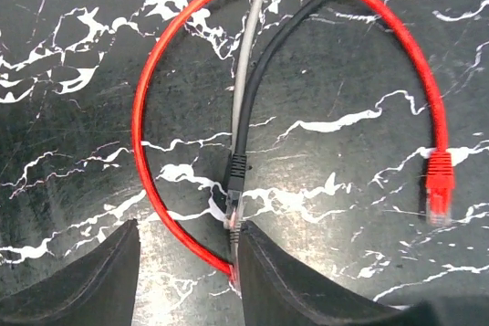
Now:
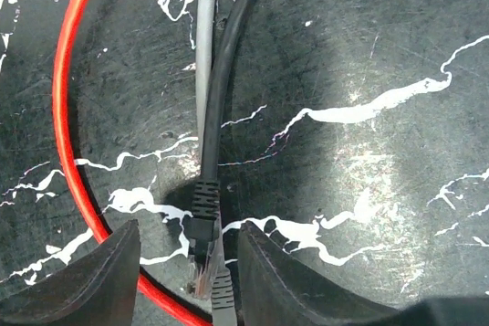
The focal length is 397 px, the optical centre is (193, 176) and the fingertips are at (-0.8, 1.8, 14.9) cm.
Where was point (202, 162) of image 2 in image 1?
[237, 144]
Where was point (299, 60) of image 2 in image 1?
[297, 92]
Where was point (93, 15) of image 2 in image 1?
[169, 48]
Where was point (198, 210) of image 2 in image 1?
[234, 172]
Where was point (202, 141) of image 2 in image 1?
[237, 132]
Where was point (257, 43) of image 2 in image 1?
[273, 79]
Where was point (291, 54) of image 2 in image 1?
[293, 88]
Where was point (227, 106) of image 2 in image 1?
[251, 115]
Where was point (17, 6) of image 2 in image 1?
[114, 36]
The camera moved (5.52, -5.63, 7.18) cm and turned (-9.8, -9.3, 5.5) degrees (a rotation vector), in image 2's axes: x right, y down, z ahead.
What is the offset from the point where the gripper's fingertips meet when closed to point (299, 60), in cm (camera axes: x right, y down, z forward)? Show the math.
In image 1: (297, 92)
Lens distortion: small
With the camera's turn undone = (297, 92) rotated by (9.8, 9.3, -5.5) degrees = (365, -4)
Disparity in x = 365 - 299 = 66 px
Pixels from centre = 365 - 193 = 172 px
Depth = (focal length × move right - pixels from centre × move ahead) / disparity = (397 × 5.52 - 172 × 7.18) / 66 = (2191.44 - 1234.96) / 66 = 956.48 / 66 = 14.5 cm
Right of the camera = (x - centre x) × depth / focal length = (299 - 193) × 14.5 / 397 = 3.9 cm
Down from the camera = (y - centre y) × depth / focal length = (60 - 176) × 14.5 / 397 = -4.2 cm
Offset = (right, down, depth) - fingertips = (3.9, -4.2, 14.5) - (-0.8, 1.8, 14.9) = (4.7, -6.0, -0.4) cm
Is that point where the fingertips would close? no
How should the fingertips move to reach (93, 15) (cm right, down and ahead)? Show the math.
In image 1: (169, 48)
Lens distortion: small
With the camera's turn undone = (169, 48) rotated by (9.8, 9.3, -5.5) degrees = (218, -32)
Disparity in x = 218 - 93 = 125 px
Pixels from centre = 218 - 193 = 25 px
Depth = (focal length × move right - pixels from centre × move ahead) / disparity = (397 × 5.52 - 25 × 7.18) / 125 = (2191.44 - 179.5) / 125 = 2011.94 / 125 = 16.1 cm
Right of the camera = (x - centre x) × depth / focal length = (93 - 193) × 16.1 / 397 = -4.1 cm
Down from the camera = (y - centre y) × depth / focal length = (15 - 176) × 16.1 / 397 = -6.5 cm
Offset = (right, down, depth) - fingertips = (-4.1, -6.5, 16.1) - (-0.8, 1.8, 14.9) = (-3.3, -8.3, 1.2) cm
Is that point where the fingertips would close? no
